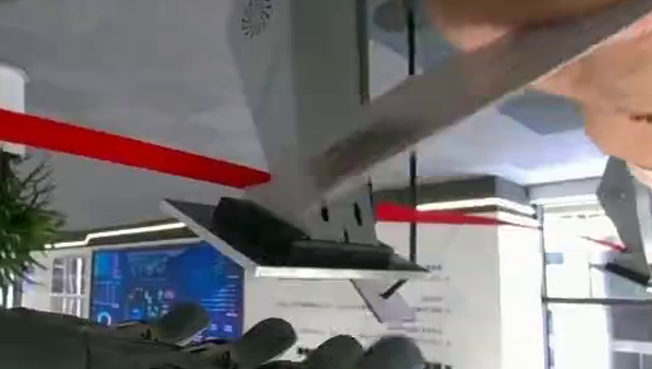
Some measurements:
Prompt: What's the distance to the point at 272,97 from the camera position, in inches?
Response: 43 inches.

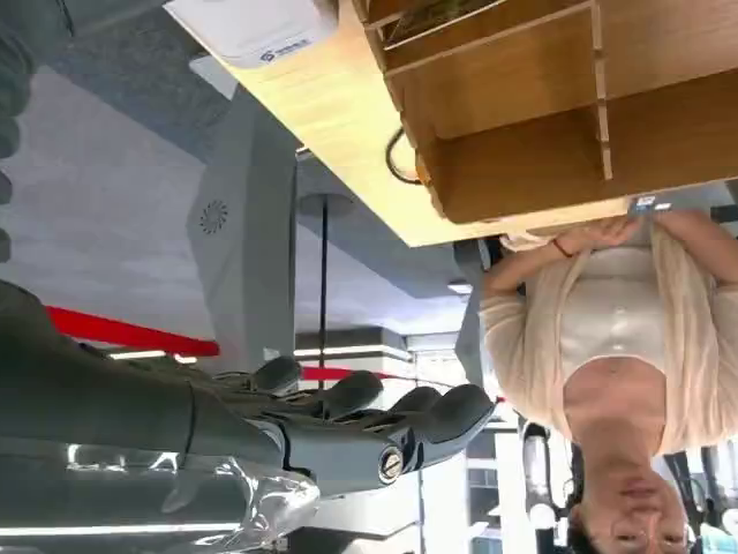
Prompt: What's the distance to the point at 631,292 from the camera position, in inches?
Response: 38 inches.

